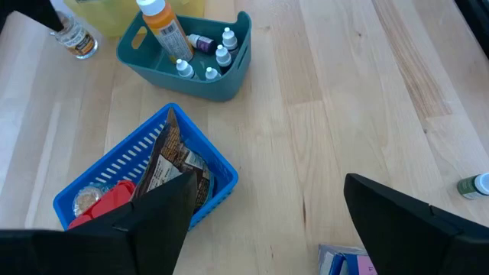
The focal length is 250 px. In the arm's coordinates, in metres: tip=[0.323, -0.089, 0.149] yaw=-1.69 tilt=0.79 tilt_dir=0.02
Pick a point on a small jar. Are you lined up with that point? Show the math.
Small jar: pixel (472, 186)
Going straight down, the gripper lands at: (280, 222)
Gap right in the picture: about 0.172 m
Gap up in the picture: about 0.024 m
Picture right, in the arm's axes = (cos(yaw), sin(yaw)) = (cos(-1.69), sin(-1.69)) = (-0.119, -0.993)
Picture up, in the arm's axes = (-sin(yaw), cos(yaw)) = (0.993, -0.119)
Move = gap right * picture right + gap up * picture up = 0.172 * (-0.119, -0.993) + 0.024 * (0.993, -0.119) = (0.003, -0.174) m
Target = tip + move = (0.323, -0.089) + (0.003, -0.174) = (0.326, -0.263) m
Distance to move = sqrt(0.003^2 + (-0.174)^2) = 0.174 m
Lined up (within 0.02 m)? 0.174 >= 0.02, so no
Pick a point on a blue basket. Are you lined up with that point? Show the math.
Blue basket: pixel (121, 165)
Going straight down, the gripper lands at: (280, 222)
Gap right in the picture: about -0.164 m
Gap up in the picture: about 0.058 m
Picture right, in the arm's axes = (cos(yaw), sin(yaw)) = (cos(-1.69), sin(-1.69)) = (-0.119, -0.993)
Picture up, in the arm's axes = (-sin(yaw), cos(yaw)) = (0.993, -0.119)
Move = gap right * picture right + gap up * picture up = -0.164 * (-0.119, -0.993) + 0.058 * (0.993, -0.119) = (0.077, 0.156) m
Target = tip + move = (0.323, -0.089) + (0.077, 0.156) = (0.400, 0.067) m
Distance to move = sqrt(0.077^2 + 0.156^2) = 0.174 m
Lined up (within 0.02 m)? 0.174 >= 0.02, so no
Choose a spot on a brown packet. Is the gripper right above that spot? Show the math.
Brown packet: pixel (173, 160)
Going straight down, the gripper lands at: (280, 222)
Gap right in the picture: about -0.084 m
Gap up in the picture: about 0.043 m
Picture right, in the arm's axes = (cos(yaw), sin(yaw)) = (cos(-1.69), sin(-1.69)) = (-0.119, -0.993)
Picture up, in the arm's axes = (-sin(yaw), cos(yaw)) = (0.993, -0.119)
Move = gap right * picture right + gap up * picture up = -0.084 * (-0.119, -0.993) + 0.043 * (0.993, -0.119) = (0.053, 0.078) m
Target = tip + move = (0.323, -0.089) + (0.053, 0.078) = (0.376, -0.011) m
Distance to move = sqrt(0.053^2 + 0.078^2) = 0.094 m
Lined up (within 0.02 m)? 0.094 >= 0.02, so no
